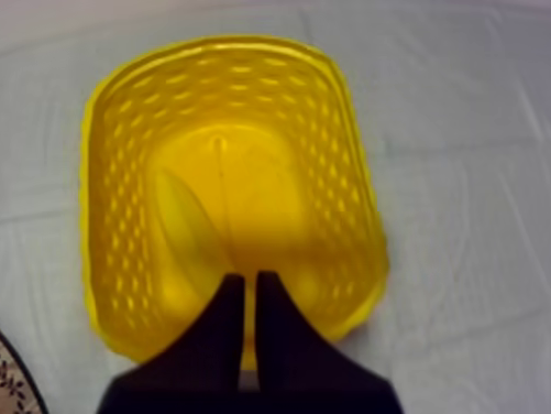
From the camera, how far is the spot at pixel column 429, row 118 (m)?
0.398 m
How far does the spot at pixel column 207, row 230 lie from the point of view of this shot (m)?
0.350 m
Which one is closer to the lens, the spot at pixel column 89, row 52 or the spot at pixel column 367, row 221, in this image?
the spot at pixel column 367, row 221
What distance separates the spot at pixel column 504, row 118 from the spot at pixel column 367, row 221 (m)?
0.260 m
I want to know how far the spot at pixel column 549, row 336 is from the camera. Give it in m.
0.341 m
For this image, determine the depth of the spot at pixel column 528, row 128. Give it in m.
0.407 m
